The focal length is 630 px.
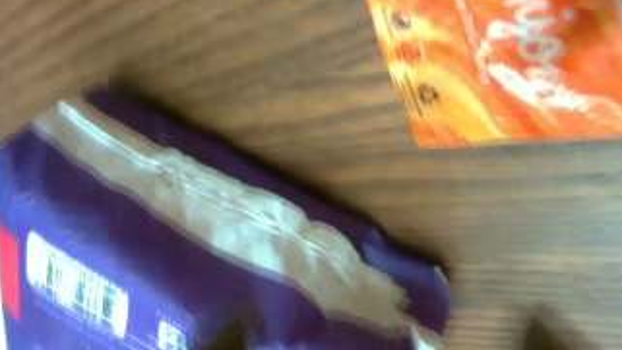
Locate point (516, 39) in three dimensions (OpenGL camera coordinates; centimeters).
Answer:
(3.8, 2.5, -11.1)

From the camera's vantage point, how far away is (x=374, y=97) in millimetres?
170

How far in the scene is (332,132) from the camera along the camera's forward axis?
0.183 metres

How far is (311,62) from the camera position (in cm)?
17.3

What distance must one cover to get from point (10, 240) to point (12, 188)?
19mm

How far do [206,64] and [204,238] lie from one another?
0.052m

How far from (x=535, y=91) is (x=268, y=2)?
0.266ft

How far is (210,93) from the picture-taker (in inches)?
7.79

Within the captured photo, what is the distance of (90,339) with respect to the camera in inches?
7.91

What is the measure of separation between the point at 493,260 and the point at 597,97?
81mm

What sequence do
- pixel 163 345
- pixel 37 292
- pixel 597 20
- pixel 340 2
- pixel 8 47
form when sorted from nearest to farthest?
pixel 597 20
pixel 340 2
pixel 163 345
pixel 37 292
pixel 8 47

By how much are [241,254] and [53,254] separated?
5.6 cm

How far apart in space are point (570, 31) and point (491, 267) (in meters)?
0.095

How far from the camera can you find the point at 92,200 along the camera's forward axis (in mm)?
186

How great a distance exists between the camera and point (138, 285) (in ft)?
0.588

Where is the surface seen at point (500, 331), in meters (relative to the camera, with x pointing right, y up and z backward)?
(0.060, -0.049, -0.199)

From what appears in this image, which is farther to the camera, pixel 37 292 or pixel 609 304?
pixel 37 292

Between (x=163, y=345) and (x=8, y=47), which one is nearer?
(x=163, y=345)

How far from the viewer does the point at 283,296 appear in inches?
6.77

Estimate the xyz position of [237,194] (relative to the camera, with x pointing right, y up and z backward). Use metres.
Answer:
(-0.020, -0.005, -0.186)

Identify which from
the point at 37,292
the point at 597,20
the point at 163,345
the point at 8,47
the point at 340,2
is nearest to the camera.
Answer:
the point at 597,20

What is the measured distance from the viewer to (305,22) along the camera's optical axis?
0.166m

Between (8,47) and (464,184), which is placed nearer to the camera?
(464,184)
